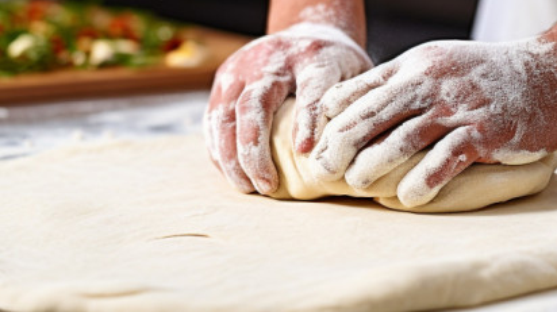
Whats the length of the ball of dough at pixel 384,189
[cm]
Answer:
About 15.3 cm.
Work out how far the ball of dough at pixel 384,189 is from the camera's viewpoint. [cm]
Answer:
112.1 cm.
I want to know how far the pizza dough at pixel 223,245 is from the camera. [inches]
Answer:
It's roughly 42.7 in from the lens.
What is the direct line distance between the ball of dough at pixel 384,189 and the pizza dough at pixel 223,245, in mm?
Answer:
Looks like 101 mm.
